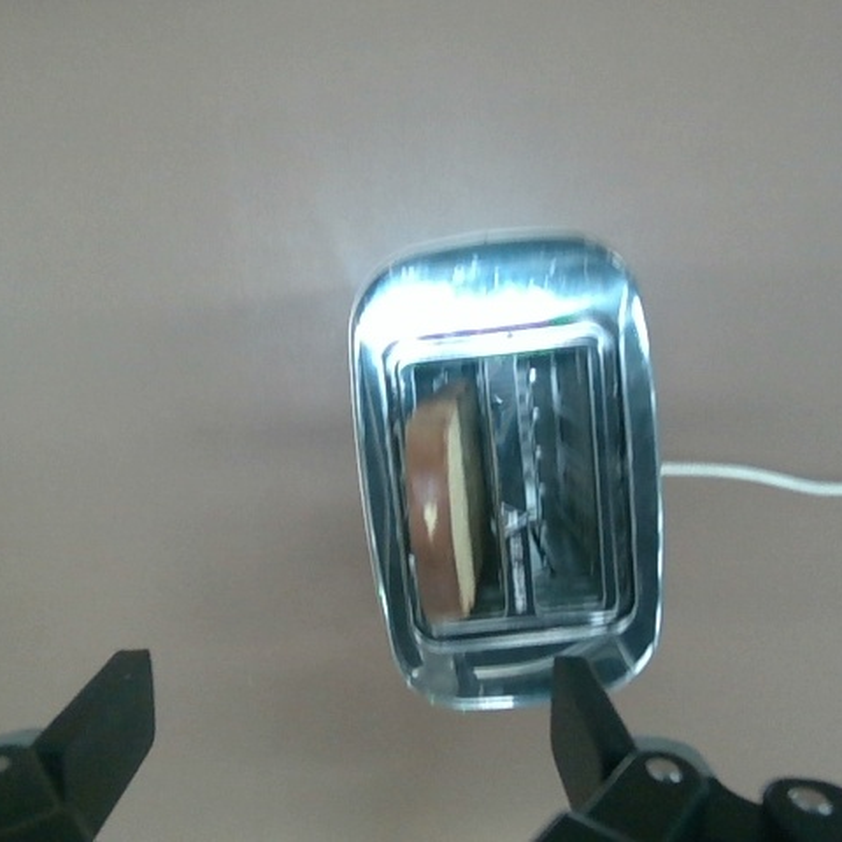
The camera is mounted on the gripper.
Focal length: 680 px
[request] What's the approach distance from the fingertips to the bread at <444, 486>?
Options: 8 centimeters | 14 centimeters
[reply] 14 centimeters
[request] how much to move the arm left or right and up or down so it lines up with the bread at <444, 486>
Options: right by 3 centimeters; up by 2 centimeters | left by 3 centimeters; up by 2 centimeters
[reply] right by 3 centimeters; up by 2 centimeters
